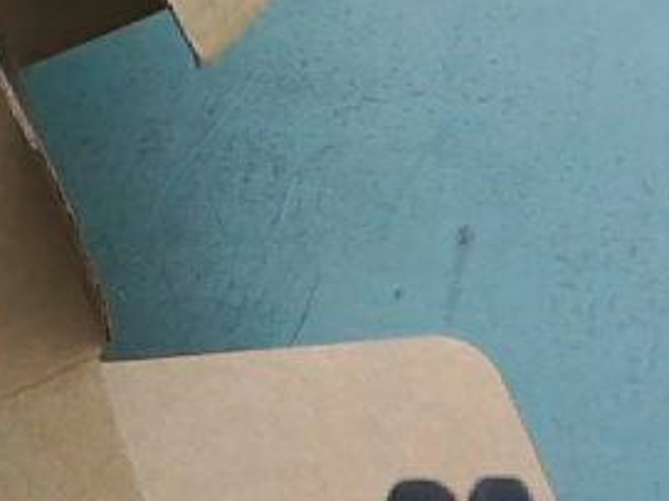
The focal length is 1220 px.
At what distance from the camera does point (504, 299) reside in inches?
18.13

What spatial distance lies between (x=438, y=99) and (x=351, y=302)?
11.0 cm

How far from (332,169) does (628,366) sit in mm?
142

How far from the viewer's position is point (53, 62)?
522 mm

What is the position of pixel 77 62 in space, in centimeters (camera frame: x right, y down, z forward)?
(-10.7, -7.9, 52.3)

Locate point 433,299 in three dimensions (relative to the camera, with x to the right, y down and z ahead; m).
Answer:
(0.037, 0.019, 0.459)

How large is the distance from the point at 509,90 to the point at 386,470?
0.838ft

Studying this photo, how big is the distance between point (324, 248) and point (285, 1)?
0.135 meters

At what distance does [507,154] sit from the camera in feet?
1.645

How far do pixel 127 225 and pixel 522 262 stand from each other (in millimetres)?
152

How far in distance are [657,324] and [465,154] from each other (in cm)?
10.7

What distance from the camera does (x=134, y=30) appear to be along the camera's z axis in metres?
0.534

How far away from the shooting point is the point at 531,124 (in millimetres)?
511

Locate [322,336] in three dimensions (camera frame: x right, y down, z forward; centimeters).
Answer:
(-0.4, 3.2, 44.9)

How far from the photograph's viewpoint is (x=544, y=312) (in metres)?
0.458

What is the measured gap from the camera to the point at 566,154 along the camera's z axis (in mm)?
502

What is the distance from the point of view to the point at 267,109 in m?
0.510

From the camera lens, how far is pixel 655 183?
0.495m
